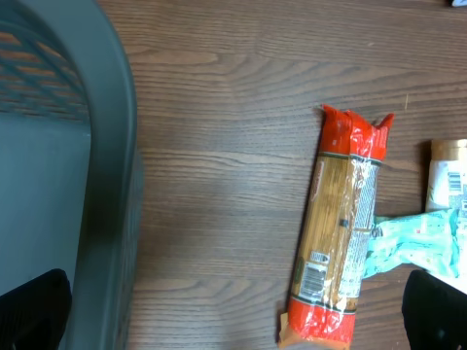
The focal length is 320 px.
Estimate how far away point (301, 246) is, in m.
0.397
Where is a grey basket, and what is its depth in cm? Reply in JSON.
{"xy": [30, 161], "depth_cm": 35.7}
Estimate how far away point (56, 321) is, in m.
0.090
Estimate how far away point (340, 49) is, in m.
0.410
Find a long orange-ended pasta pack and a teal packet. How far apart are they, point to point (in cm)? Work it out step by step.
Long orange-ended pasta pack: at (318, 320), depth: about 37.7 cm
Teal packet: at (415, 238), depth: about 38.6 cm
Gap across the image: about 15.6 cm
Depth gap = 38.6 - 37.7 = 0.9 cm
Distance = sqrt(gap across the image^2 + depth gap^2) = sqrt(15.6^2 + 0.9^2) = 15.6 cm
